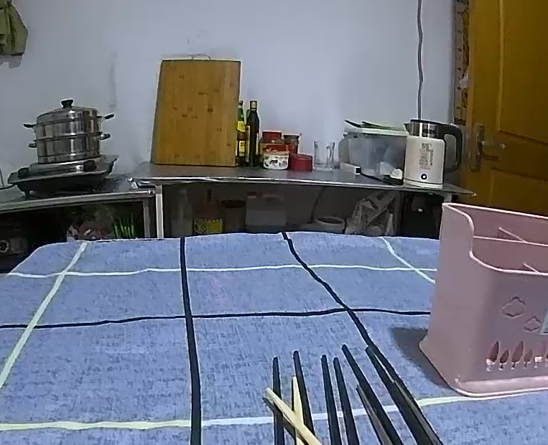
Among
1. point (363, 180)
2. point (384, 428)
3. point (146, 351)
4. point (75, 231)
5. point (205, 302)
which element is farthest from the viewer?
point (363, 180)

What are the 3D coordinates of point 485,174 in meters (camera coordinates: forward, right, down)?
(1.639, 0.843, -0.236)

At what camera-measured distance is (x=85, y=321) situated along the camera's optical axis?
40.8cm

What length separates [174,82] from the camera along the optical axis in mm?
1677

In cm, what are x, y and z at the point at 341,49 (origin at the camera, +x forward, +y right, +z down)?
(180.2, 29.3, -75.9)

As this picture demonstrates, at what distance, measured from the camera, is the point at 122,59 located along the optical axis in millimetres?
1644

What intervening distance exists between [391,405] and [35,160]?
1.757m

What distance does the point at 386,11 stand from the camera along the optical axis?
1793mm

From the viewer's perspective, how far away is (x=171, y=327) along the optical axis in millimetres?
400

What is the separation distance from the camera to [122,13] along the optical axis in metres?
1.603

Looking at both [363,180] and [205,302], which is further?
[363,180]

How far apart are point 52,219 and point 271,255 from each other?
1074 millimetres

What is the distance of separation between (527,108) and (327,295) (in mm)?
1627

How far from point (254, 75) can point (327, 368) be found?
5.232 ft

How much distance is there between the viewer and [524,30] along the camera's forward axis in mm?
1537

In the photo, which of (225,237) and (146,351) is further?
(225,237)

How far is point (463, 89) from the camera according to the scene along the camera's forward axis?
5.540ft

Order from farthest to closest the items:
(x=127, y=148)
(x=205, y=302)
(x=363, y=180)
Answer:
(x=127, y=148)
(x=363, y=180)
(x=205, y=302)

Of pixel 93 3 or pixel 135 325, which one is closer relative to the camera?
pixel 135 325

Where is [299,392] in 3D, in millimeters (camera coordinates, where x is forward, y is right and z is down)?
(314, 20, 126)

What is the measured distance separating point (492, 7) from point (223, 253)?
1.600 m

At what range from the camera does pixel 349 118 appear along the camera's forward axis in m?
1.869

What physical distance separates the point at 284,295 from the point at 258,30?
4.998ft
